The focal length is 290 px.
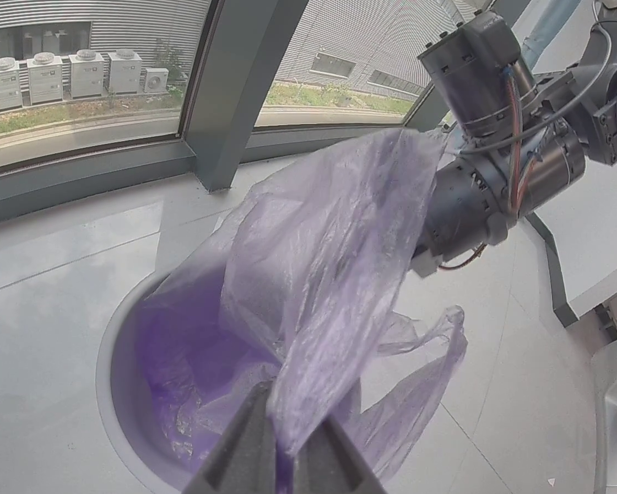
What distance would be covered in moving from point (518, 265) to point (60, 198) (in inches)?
74.89

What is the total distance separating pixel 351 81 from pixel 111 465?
1.221 meters

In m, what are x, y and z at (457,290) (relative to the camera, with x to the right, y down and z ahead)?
(0.499, 0.145, 0.911)

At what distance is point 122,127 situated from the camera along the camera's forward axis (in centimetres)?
50.4

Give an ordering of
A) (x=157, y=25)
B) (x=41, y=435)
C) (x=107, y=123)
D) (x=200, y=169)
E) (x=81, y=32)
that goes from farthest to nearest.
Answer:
(x=200, y=169) > (x=107, y=123) > (x=157, y=25) > (x=81, y=32) > (x=41, y=435)

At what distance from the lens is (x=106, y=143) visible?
50.2cm

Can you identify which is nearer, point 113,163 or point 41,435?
point 41,435

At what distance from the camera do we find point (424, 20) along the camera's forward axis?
0.931 metres

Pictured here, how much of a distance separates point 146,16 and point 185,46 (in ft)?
0.346

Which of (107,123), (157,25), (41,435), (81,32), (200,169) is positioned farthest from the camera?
(200,169)

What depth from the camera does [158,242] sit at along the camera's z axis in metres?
0.503

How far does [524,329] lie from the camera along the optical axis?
1020mm

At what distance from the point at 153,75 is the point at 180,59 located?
6.6 centimetres

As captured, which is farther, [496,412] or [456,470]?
[496,412]

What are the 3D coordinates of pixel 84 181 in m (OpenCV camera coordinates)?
(-0.428, -0.126, 0.445)

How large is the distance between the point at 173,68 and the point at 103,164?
24.3 centimetres

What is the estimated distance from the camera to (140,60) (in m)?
0.419

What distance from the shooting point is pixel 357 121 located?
1241 mm

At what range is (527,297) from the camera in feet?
4.015

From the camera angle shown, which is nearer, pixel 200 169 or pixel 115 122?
pixel 115 122

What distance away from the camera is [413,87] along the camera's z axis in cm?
134.4

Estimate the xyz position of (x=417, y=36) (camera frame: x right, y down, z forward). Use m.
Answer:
(0.478, -0.864, 0.997)

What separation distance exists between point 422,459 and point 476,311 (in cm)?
56.3
